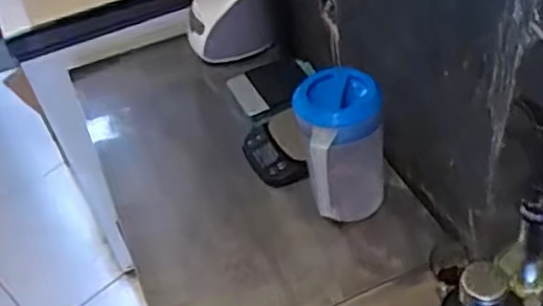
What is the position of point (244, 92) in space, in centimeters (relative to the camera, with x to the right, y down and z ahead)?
(-5.5, -12.4, 136.7)

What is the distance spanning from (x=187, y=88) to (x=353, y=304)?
29.32 inches

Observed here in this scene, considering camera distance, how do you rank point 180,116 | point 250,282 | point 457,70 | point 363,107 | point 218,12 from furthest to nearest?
point 180,116, point 218,12, point 250,282, point 363,107, point 457,70

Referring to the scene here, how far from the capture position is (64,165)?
7.378 ft

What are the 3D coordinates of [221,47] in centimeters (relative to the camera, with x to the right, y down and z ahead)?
(-10.4, -22.0, 139.0)

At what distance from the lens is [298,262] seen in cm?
98.9

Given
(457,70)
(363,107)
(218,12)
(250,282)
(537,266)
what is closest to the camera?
(537,266)

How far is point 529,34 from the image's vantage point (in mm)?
639

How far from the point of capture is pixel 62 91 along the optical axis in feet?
5.227

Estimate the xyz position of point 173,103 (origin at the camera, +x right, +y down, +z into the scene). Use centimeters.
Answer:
(-22.7, -11.5, 154.9)

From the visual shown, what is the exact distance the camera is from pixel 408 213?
104.3 cm

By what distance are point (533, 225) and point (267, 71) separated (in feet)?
2.646

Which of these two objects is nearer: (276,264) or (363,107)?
(363,107)

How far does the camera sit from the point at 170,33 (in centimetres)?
144.6

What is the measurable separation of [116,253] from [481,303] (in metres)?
1.577

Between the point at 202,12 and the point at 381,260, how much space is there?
70.9 cm

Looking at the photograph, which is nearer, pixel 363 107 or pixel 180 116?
pixel 363 107

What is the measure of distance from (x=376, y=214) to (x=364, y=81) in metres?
0.235

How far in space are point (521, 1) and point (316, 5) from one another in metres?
0.641

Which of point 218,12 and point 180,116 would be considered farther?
point 180,116

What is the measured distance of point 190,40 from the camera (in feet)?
4.560

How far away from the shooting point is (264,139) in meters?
1.187

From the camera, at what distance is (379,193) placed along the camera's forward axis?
105.1 centimetres
